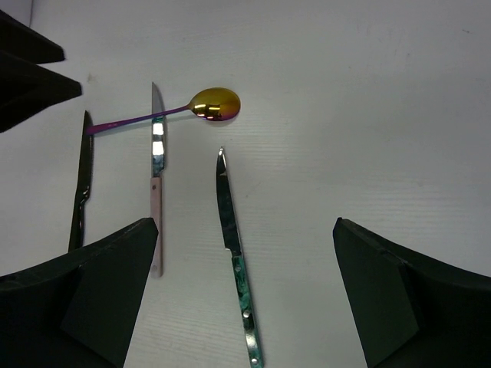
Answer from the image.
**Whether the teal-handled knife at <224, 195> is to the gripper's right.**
no

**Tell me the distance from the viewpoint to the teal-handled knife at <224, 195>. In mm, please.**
329

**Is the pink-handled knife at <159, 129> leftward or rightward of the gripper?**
left

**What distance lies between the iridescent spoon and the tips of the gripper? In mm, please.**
216

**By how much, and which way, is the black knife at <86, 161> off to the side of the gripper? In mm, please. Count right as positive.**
-203

